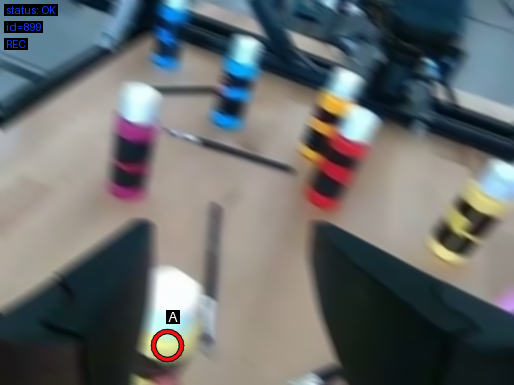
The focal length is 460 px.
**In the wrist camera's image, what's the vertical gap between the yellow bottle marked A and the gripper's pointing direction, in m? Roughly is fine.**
down 0.10

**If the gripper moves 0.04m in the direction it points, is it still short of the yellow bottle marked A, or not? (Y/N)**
Y

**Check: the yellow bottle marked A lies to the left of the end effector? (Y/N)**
Y

